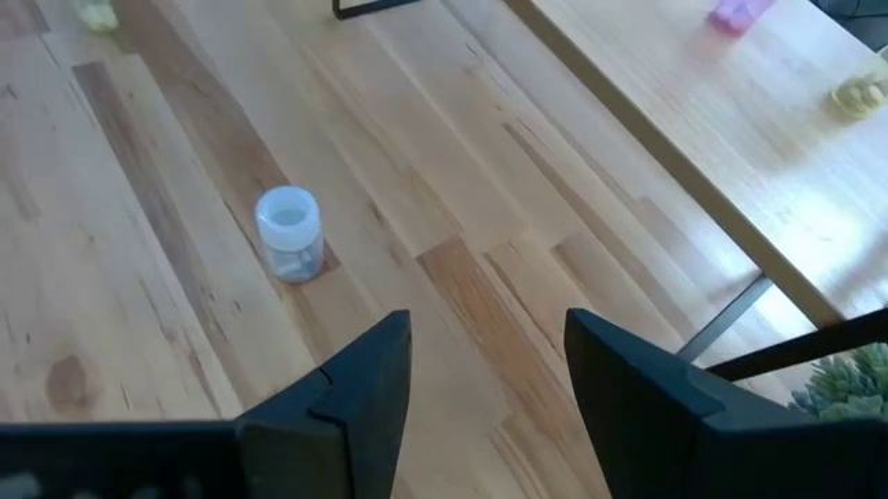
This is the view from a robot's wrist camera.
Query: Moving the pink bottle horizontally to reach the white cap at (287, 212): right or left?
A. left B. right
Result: A.
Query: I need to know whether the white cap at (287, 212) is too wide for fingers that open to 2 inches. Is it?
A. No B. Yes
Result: A.
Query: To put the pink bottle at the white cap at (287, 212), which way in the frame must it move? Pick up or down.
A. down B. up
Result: A.
